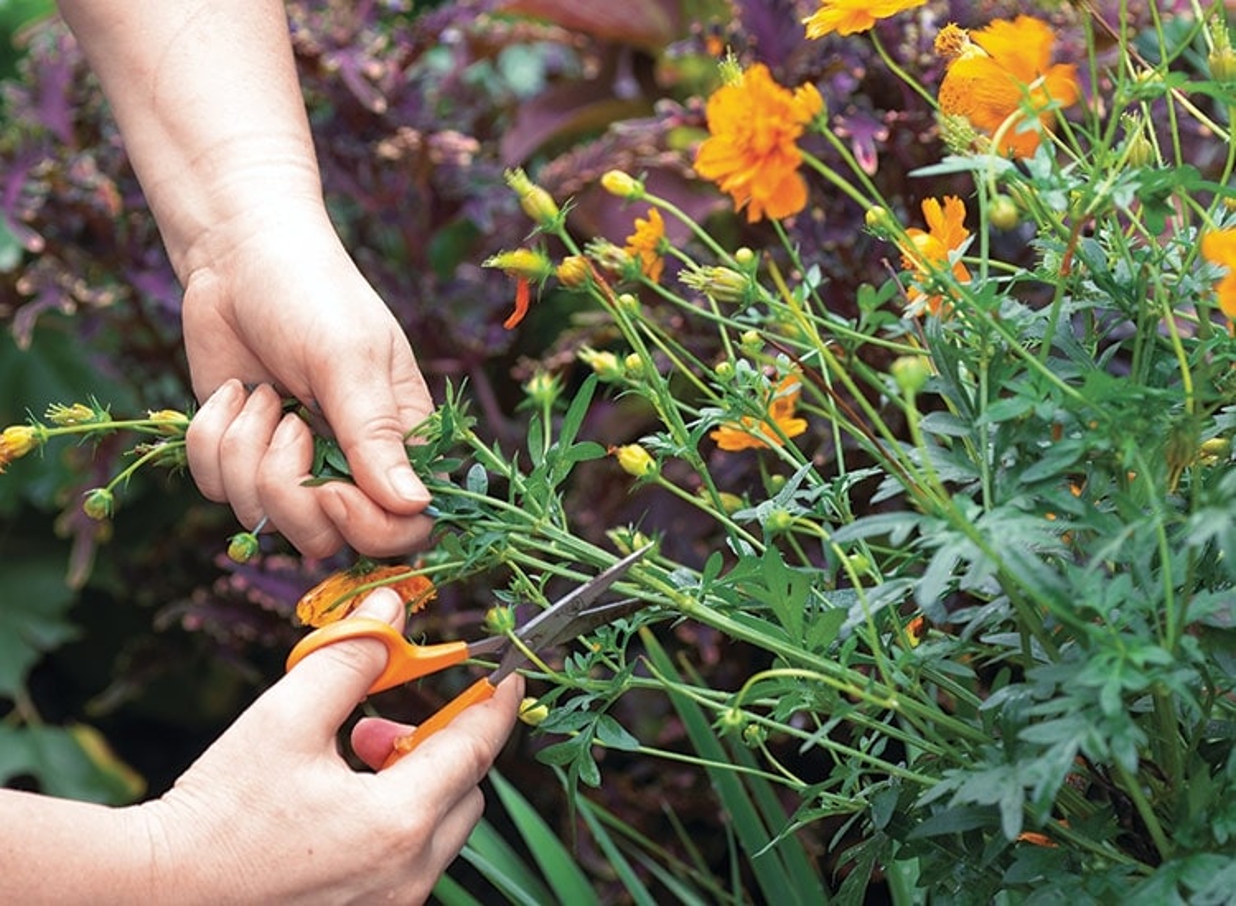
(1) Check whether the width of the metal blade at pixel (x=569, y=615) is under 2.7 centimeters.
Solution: yes
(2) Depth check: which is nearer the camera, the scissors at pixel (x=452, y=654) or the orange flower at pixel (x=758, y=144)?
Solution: The orange flower, by the look of it.
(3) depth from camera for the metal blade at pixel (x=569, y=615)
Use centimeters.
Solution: 83 centimeters from the camera.
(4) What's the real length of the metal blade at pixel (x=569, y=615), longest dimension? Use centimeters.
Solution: Around 8 centimeters, longest side.
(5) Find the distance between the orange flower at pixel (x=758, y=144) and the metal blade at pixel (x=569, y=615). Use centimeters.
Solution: roughly 20 centimeters
